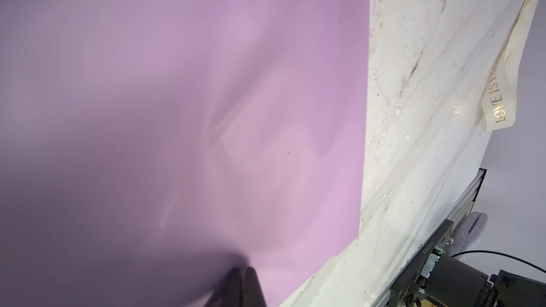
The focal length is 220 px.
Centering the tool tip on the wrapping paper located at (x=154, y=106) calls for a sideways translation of 1 inch left.
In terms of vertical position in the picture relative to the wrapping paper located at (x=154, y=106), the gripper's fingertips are further down.
